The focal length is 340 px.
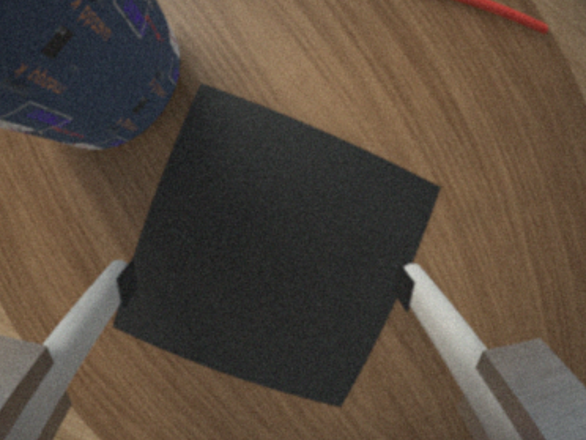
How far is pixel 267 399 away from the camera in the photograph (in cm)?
14.0

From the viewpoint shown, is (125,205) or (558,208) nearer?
(125,205)

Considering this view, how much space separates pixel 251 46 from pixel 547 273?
7.48 inches

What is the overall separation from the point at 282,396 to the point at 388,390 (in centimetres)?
5.1

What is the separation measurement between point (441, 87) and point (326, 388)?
0.145 meters

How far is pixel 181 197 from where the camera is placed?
127 mm

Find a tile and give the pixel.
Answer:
(273, 249)

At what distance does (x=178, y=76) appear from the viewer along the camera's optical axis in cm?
12.6

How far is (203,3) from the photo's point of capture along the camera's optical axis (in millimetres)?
124

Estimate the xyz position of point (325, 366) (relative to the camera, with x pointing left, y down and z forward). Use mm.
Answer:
(-15, 64, 139)

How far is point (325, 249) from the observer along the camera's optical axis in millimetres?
135

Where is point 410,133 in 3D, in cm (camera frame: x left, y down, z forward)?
(-5.1, -3.7, 13.8)

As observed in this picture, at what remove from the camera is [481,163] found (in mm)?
142

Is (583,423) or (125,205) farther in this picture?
(125,205)

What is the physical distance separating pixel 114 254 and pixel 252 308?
62mm

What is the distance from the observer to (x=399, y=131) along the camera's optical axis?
137 mm

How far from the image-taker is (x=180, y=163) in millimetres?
126

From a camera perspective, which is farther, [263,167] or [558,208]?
[558,208]
